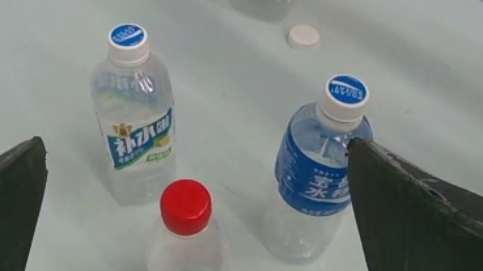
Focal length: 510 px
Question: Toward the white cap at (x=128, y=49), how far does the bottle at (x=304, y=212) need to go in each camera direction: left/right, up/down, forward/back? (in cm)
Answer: Left 13.2 cm / up 12.5 cm / back 2.1 cm.

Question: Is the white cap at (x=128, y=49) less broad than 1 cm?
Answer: No.

